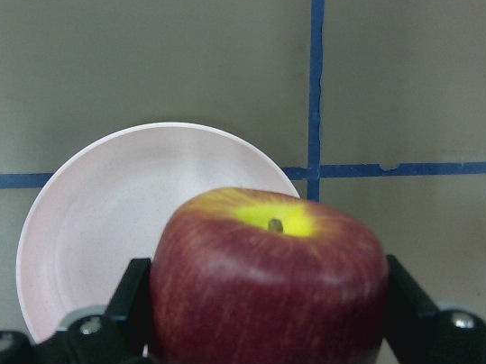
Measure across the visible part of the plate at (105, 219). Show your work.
Physical size ≈ 16.7 cm
Opposite edges: (15, 275), (244, 140)
Apparent size = √((244 − 15)² + (275 − 140)²) = 266 px
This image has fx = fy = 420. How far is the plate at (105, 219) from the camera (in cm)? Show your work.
Depth = focal length × physical size / apparent size = 420 × 16.7 / 266 = 26.4 cm
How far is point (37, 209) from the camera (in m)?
0.262
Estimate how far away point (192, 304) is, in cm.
10.8
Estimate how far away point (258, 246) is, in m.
0.110
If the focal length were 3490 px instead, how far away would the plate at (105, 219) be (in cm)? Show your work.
Depth = focal length × physical size / apparent size = 3490 × 16.7 / 266 = 219.1 cm
